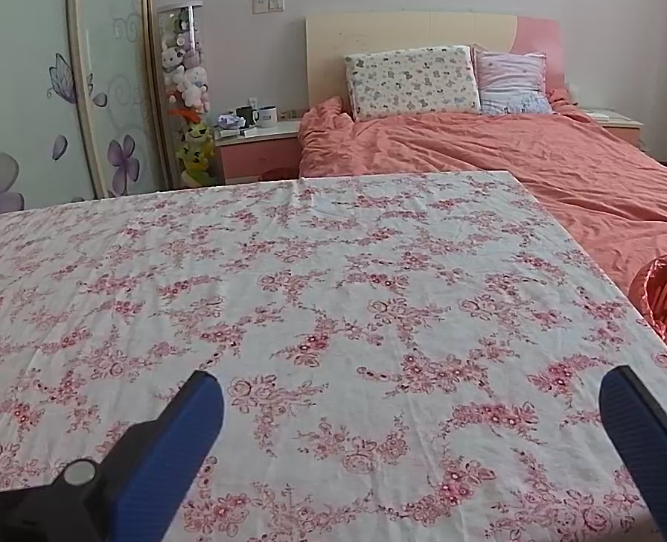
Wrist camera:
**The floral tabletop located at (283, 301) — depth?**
0.42 m.

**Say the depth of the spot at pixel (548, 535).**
0.19 m.

